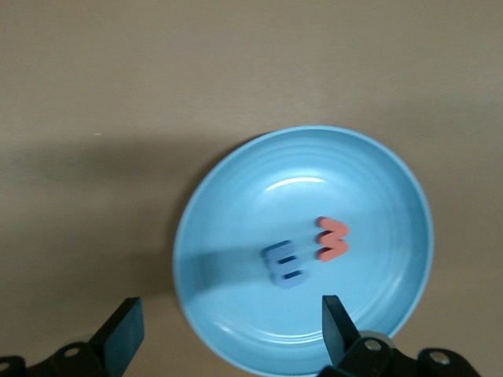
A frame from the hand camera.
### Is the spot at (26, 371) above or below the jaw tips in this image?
below

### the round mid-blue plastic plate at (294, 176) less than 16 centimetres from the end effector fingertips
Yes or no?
yes

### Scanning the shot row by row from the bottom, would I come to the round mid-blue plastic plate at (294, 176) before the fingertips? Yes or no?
no

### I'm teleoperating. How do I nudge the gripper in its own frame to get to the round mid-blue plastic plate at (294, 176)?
right by 4.3 centimetres, up by 6.2 centimetres and forward by 7.6 centimetres

